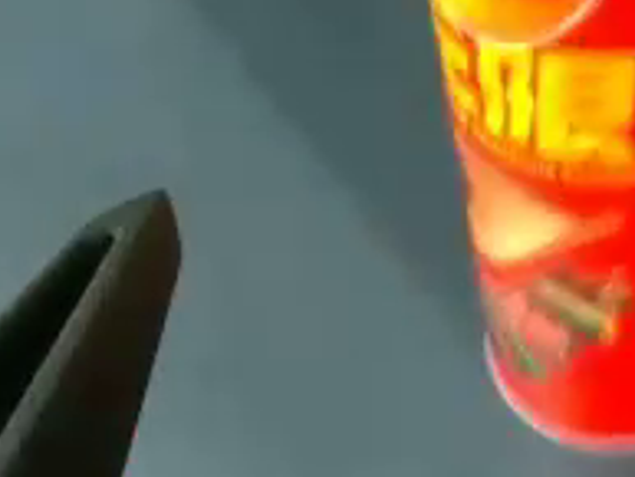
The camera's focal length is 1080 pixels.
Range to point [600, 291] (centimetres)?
21 cm.

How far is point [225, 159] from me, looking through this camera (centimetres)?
35 cm from the camera.

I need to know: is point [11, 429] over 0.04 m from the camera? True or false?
true

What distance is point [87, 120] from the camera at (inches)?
Around 15 in.

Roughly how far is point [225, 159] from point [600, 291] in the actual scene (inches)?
approx 6 in

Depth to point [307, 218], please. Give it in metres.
Looks like 0.33 m.

